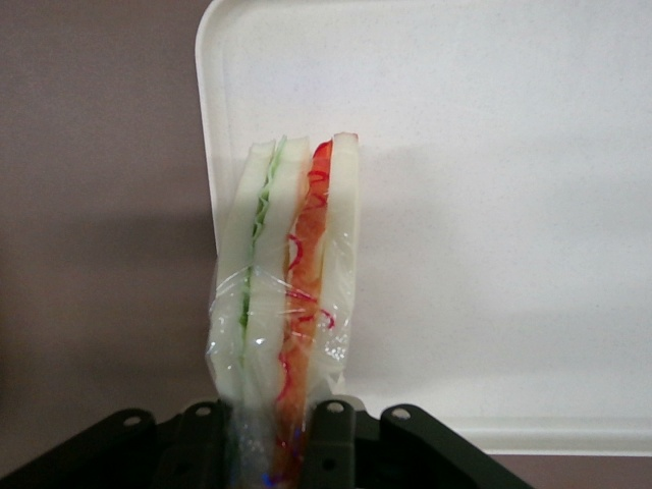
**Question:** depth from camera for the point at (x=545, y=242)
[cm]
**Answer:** 21.8 cm

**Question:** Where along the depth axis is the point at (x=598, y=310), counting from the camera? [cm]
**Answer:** 22.5 cm

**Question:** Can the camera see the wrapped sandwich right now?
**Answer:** yes

